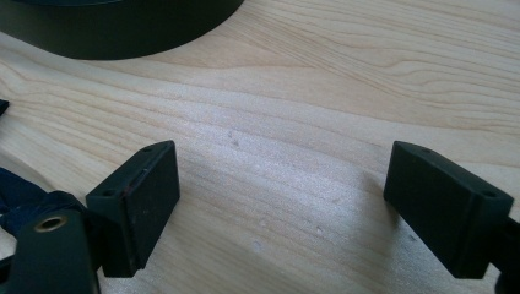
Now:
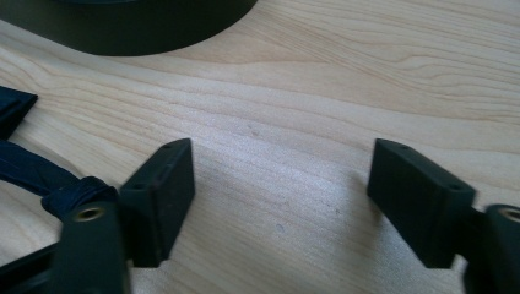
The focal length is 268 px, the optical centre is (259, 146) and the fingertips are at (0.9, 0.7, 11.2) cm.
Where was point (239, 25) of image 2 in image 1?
[223, 27]
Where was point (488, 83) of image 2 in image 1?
[481, 90]
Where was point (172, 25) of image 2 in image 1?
[150, 28]
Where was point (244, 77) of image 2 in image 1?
[226, 83]
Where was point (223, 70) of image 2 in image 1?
[205, 75]
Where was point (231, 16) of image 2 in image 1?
[216, 17]
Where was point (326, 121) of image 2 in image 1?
[311, 131]
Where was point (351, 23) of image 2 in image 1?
[340, 26]
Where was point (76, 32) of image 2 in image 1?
[50, 35]
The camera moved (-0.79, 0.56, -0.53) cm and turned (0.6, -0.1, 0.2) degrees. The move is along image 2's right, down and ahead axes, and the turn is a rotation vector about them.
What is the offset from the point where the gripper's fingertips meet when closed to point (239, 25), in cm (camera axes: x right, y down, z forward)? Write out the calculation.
Same point in image 1: (223, 27)
Lens distortion: small
Corrected for the turn = (223, 27) rotated by (-0.6, 0.1, -0.2) degrees = (223, 30)
Disparity in x = 223 - 239 = -16 px
Pixels from centre = 223 - 259 = -36 px
Depth = (focal length * move right - pixels from centre * move ahead) / disparity = (268 * (-0.79) - (-36) * (-0.53)) / (-16) = (-211.72 - 19.08) / (-16) = -230.8 / (-16) = 14.4 cm
Right of the camera = (x - centre x) * depth / focal length = (239 - 259) * 14.4 / 268 = -1.1 cm
Down from the camera = (y - centre y) * depth / focal length = (25 - 146) * 14.4 / 268 = -6.5 cm
From the fingertips = (right, down, depth) - fingertips = (-1.1, -6.5, 14.4) - (0.9, 0.7, 11.2) = (-2.0, -7.2, 3.2) cm
Would closing now pinch that exact spot? no
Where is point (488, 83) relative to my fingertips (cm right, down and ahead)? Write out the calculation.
Same point in image 1: (481, 90)
Lens distortion: small
Corrected for the turn = (481, 90) rotated by (-0.6, 0.1, -0.2) degrees = (481, 92)
Disparity in y = 92 - 83 = 9 px, too small to triangulate
Depth: about 13.1 cm
Right of the camera = (x - centre x) * depth / focal length = (488 - 259) * 13.1 / 268 = 11.2 cm
Down from the camera = (y - centre y) * depth / focal length = (83 - 146) * 13.1 / 268 = -3.1 cm
From the fingertips = (right, down, depth) - fingertips = (11.2, -3.1, 13.1) - (0.9, 0.7, 11.2) = (10.3, -3.8, 1.9) cm
Would closing now pinch that exact spot? no
